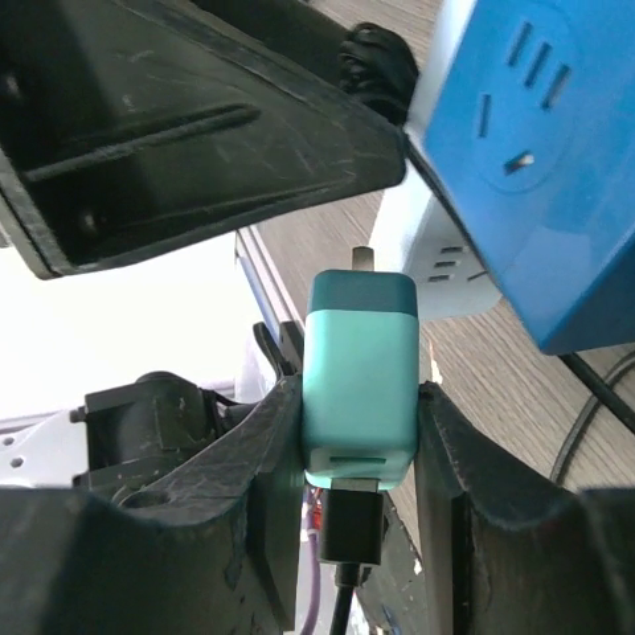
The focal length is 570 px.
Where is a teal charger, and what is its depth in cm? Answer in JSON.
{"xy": [363, 323], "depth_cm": 13.2}
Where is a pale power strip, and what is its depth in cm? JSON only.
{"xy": [421, 248], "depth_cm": 16.0}
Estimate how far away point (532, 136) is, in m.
0.09
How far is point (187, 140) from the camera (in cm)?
12.5
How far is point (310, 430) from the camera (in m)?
0.12
